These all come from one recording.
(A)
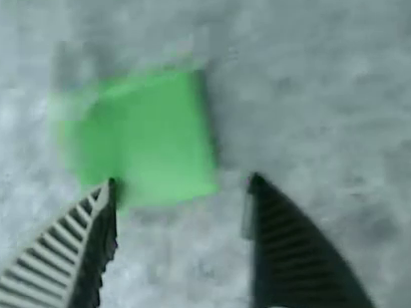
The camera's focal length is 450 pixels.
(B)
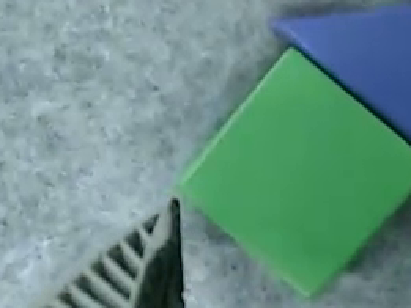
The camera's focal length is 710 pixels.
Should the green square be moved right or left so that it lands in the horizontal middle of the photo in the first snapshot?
right
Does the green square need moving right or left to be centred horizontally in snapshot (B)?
left
